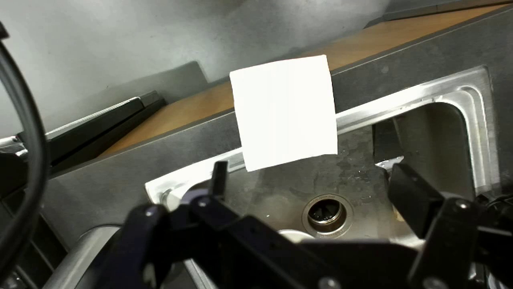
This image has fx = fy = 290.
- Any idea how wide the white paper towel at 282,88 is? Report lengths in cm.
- 14.2 cm, roughly.
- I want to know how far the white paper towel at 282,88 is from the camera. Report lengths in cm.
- Around 42.5 cm.
